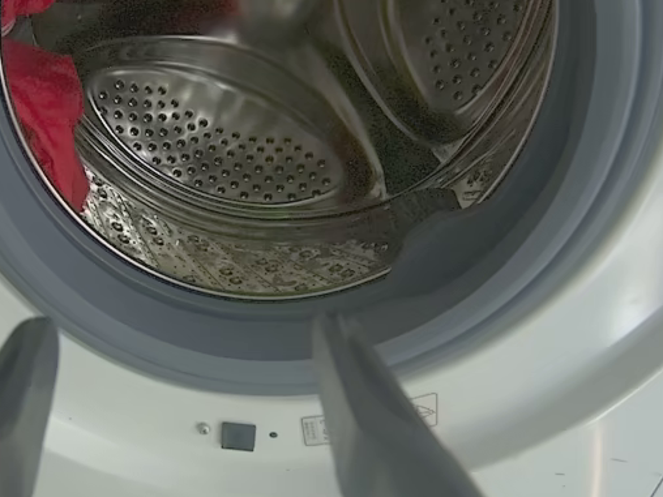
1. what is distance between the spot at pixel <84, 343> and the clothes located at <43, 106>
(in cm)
17.4 cm
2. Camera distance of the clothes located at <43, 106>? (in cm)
42.4 cm
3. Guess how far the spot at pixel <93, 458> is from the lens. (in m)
0.393 m
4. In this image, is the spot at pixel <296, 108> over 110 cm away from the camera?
No
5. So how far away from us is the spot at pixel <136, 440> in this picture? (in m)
0.404 m
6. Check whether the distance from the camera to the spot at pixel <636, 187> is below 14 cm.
No
